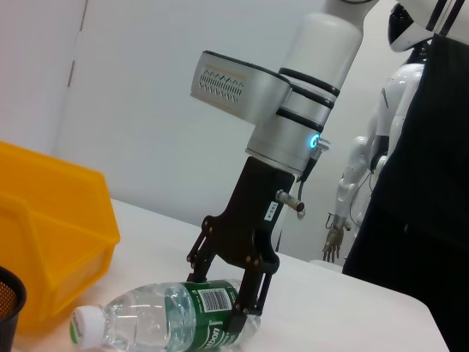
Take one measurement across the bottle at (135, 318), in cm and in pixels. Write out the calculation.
Actual size ≈ 13.7 cm
Edges: (70, 322), (229, 314)
Apparent size = √((229 - 70)² + (322 - 314)²) = 159 px
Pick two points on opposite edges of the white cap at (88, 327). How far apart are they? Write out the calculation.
Actual size ≈ 2.8 cm
Edges: (70, 327), (105, 327)
Apparent size = 105 - 70 = 35 px
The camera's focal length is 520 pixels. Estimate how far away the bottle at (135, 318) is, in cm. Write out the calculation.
Depth = focal length · actual size / apparent size = 520 · 13.7 / 159 = 44.8 cm
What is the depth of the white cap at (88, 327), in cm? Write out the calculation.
Depth = focal length · actual size / apparent size = 520 · 2.8 / 35 = 41.6 cm
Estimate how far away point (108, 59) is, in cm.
85.5
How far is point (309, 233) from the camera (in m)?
2.59
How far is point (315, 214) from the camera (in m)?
2.57
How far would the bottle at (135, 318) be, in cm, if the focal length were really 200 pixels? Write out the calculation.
Depth = focal length · actual size / apparent size = 200 · 13.7 / 159 = 17.2 cm
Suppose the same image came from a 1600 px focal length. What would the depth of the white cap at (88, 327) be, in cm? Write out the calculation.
Depth = focal length · actual size / apparent size = 1600 · 2.8 / 35 = 128.0 cm
